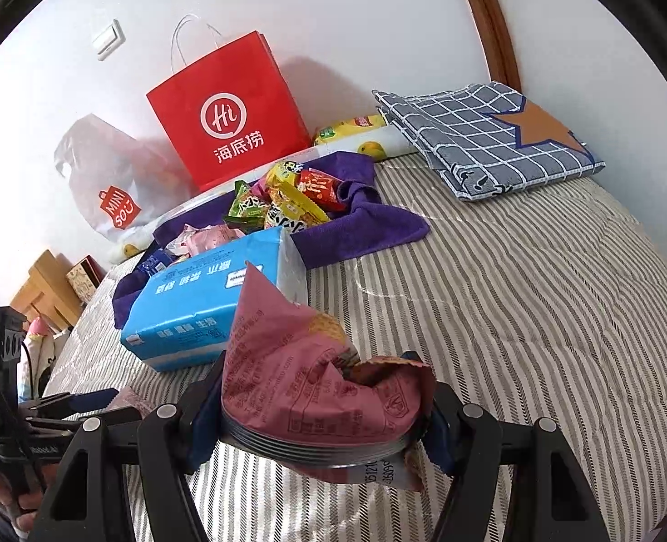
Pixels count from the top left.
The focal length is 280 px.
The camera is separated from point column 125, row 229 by 465 millimeters.
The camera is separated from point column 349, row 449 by 72 millimeters.
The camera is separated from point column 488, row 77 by 454 millimeters.
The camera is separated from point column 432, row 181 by 326 millimeters.
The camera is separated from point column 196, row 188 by 518 millimeters.
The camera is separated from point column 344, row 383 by 84 millimeters.
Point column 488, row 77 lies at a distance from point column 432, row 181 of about 431 millimeters.
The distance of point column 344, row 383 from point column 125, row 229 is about 595 millimeters.
